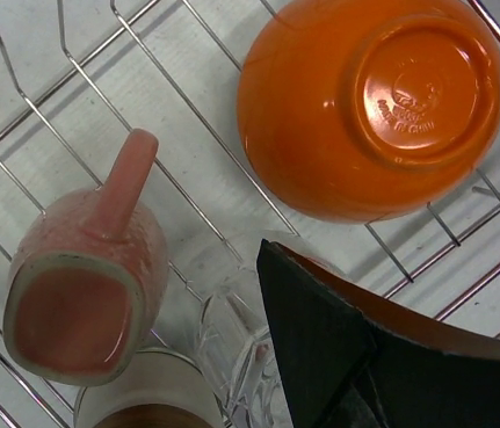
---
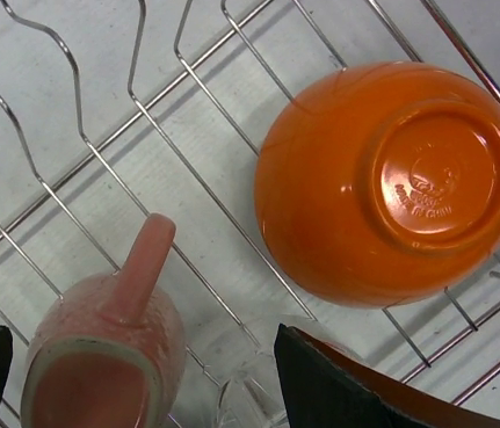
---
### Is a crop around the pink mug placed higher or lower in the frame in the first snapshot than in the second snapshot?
Higher

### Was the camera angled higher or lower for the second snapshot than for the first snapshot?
Higher

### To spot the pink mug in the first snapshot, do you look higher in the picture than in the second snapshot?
Yes

